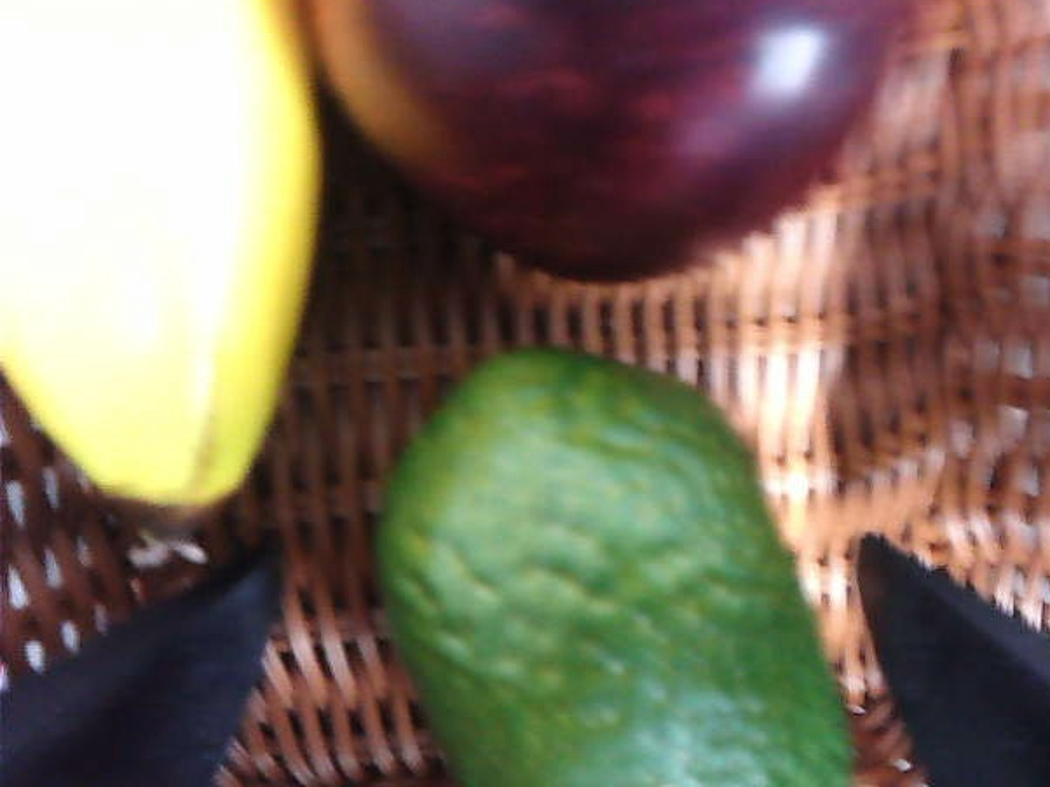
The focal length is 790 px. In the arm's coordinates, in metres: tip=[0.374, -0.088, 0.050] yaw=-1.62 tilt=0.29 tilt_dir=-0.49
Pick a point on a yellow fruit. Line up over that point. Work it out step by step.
Yellow fruit: pixel (147, 213)
Spot straight below the gripper: (577, 559)
Gap right in the picture ≈ -0.050 m
Gap up in the picture ≈ 0.050 m
Picture right, in the arm's axes = (cos(yaw), sin(yaw)) = (cos(-1.62), sin(-1.62)) = (-0.049, -0.999)
Picture up, in the arm's axes = (-sin(yaw), cos(yaw)) = (0.999, -0.049)
Move = gap right × picture right + gap up × picture up = -0.050 × (-0.049, -0.999) + 0.050 × (0.999, -0.049) = (0.052, 0.048) m
Goal = tip + move = (0.374, -0.088) + (0.052, 0.048) = (0.426, -0.040) m
Length of the move = √(0.052² + 0.048²) = 0.071 m
Lined up already (within 0.02 m)? 0.071 ≥ 0.02, so no
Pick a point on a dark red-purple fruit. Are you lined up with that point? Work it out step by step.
Dark red-purple fruit: pixel (613, 100)
Spot straight below the gripper: (577, 559)
Gap right in the picture ≈ -0.003 m
Gap up in the picture ≈ 0.059 m
Picture right, in the arm's axes = (cos(yaw), sin(yaw)) = (cos(-1.62), sin(-1.62)) = (-0.049, -0.999)
Picture up, in the arm's axes = (-sin(yaw), cos(yaw)) = (0.999, -0.049)
Move = gap right × picture right + gap up × picture up = -0.003 × (-0.049, -0.999) + 0.059 × (0.999, -0.049) = (0.059, 0.000) m
Goal = tip + move = (0.374, -0.088) + (0.059, 0.000) = (0.433, -0.088) m
Length of the move = √(0.059² + 0.000²) = 0.059 m
Lined up (within 0.02 m)? 0.059 ≥ 0.02, so no
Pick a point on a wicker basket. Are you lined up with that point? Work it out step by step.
Wicker basket: pixel (907, 299)
Spot straight below the gripper: (577, 559)
Gap right in the picture ≈ 0.059 m
Gap up in the picture ≈ 0.040 m
Picture right, in the arm's axes = (cos(yaw), sin(yaw)) = (cos(-1.62), sin(-1.62)) = (-0.049, -0.999)
Picture up, in the arm's axes = (-sin(yaw), cos(yaw)) = (0.999, -0.049)
Move = gap right × picture right + gap up × picture up = 0.059 × (-0.049, -0.999) + 0.040 × (0.999, -0.049) = (0.037, -0.061) m
Goal = tip + move = (0.374, -0.088) + (0.037, -0.061) = (0.411, -0.149) m
Length of the move = √(0.037² + (-0.061)²) = 0.071 m
Lined up (within 0.02 m)? 0.071 ≥ 0.02, so no
